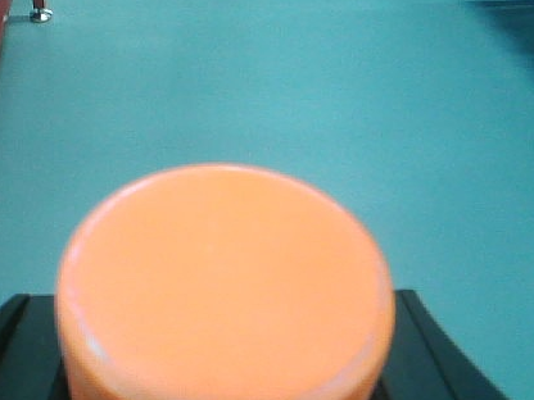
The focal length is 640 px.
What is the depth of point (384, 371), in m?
0.096
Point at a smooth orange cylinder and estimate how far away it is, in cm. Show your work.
Location: (225, 309)
Endpoints: (58, 326), (392, 326)
Size in the image = 392 - 58 = 334 px
True size ≈ 4.5 cm
Distance = focal length × true size / size in the image = 640 × 4.5 / 334 = 8.6 cm
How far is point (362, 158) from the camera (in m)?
1.744
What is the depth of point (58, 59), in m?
2.098
